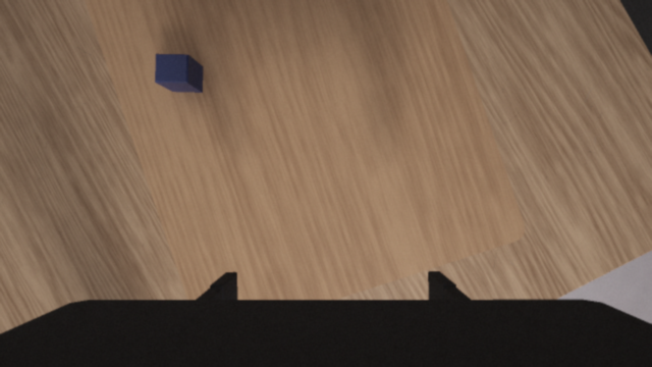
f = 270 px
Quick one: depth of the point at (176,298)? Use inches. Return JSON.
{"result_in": 9.6}
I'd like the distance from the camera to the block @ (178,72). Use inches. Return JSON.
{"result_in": 8.4}
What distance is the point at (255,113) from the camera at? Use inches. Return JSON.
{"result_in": 9.3}
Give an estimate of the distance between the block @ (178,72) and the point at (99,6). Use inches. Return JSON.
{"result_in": 4.5}
